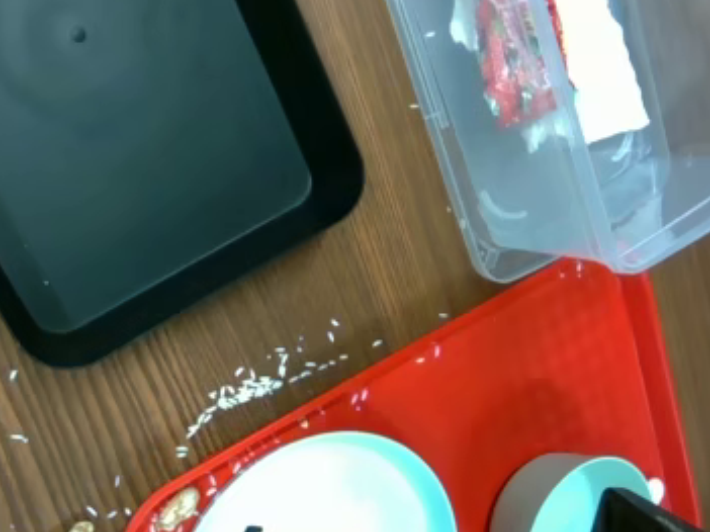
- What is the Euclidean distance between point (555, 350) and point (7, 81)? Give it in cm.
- 37.9 centimetres
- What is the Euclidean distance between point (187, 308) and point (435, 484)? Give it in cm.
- 19.1 centimetres
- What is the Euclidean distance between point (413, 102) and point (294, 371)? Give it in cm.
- 17.6 centimetres
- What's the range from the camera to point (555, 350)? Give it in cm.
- 47.3 centimetres
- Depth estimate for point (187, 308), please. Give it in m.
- 0.329 metres
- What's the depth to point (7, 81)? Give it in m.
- 0.289 metres
